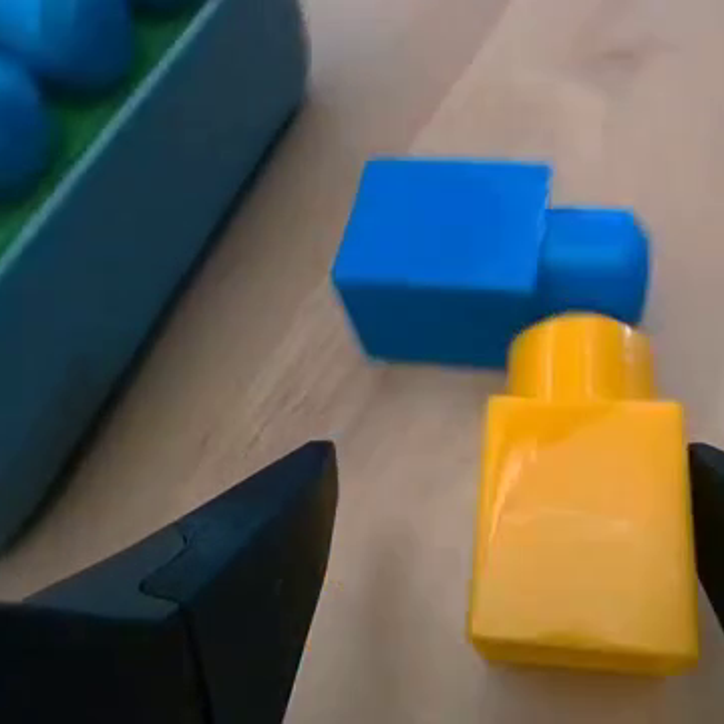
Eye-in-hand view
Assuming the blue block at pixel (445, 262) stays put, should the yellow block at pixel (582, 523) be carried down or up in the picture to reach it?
up

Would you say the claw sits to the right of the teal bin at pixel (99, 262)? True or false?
True.

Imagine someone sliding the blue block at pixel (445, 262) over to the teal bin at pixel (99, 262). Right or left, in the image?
left

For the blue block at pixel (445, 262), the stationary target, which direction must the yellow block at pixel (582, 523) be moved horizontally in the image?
left

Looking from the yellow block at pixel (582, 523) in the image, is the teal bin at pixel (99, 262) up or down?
up

